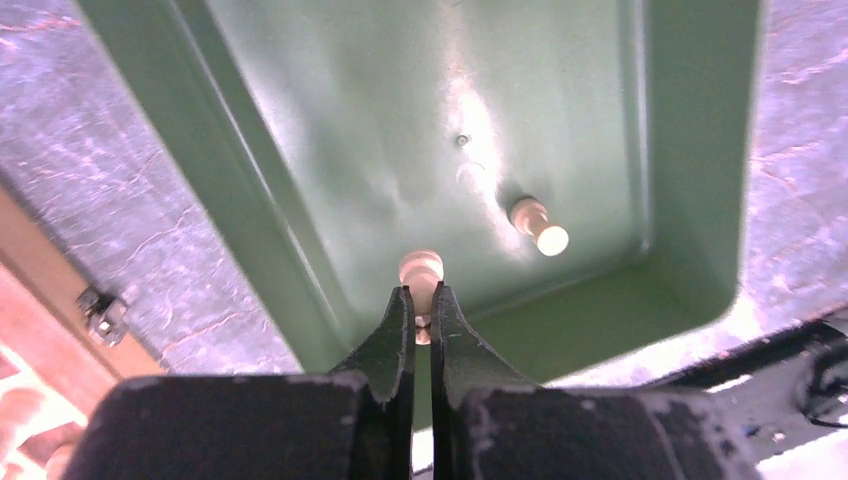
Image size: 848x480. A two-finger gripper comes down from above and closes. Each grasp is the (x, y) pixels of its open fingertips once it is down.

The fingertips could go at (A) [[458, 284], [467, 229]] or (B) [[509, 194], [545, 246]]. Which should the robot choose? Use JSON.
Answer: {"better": "B", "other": "misses"}

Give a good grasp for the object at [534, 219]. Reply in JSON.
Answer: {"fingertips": [[502, 243], [557, 191]]}

